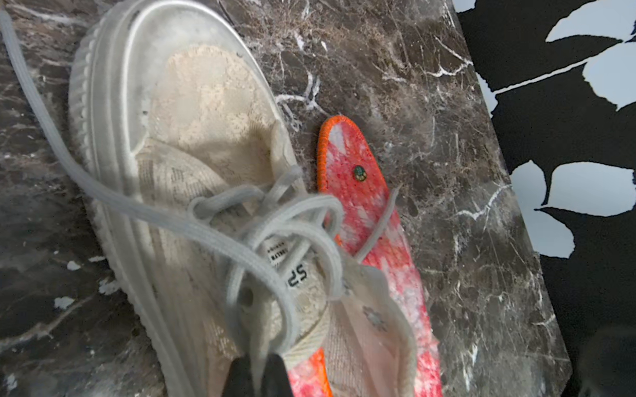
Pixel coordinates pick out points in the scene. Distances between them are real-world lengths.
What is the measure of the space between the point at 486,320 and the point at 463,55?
1.141 feet

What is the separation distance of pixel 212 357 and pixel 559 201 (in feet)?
2.04

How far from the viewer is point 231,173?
0.14 metres

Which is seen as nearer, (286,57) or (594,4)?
(286,57)

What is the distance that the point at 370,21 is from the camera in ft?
1.19

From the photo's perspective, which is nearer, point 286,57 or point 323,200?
point 323,200

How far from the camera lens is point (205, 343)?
0.359 feet

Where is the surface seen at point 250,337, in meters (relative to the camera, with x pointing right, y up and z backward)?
(-0.020, -0.037, -0.100)

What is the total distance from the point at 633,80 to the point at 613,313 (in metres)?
0.29

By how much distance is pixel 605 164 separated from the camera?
22.26 inches

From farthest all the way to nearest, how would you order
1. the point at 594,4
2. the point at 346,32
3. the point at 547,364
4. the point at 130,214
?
the point at 594,4
the point at 547,364
the point at 346,32
the point at 130,214

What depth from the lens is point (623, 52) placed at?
21.13 inches

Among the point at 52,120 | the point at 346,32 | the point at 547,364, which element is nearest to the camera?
the point at 52,120

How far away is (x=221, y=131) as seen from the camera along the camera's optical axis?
0.467 feet

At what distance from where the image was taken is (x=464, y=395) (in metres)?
0.33

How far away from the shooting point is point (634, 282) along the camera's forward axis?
1.858ft

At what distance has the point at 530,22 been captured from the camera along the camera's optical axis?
0.58 m

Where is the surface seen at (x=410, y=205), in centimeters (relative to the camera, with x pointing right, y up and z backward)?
(7.9, -0.5, -33.9)

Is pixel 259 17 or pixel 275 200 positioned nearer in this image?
pixel 275 200

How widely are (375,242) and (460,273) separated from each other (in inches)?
6.35

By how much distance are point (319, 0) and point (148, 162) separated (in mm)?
252

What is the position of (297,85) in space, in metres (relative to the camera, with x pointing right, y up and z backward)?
(-0.017, 0.079, -0.255)

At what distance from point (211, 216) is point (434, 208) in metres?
0.30
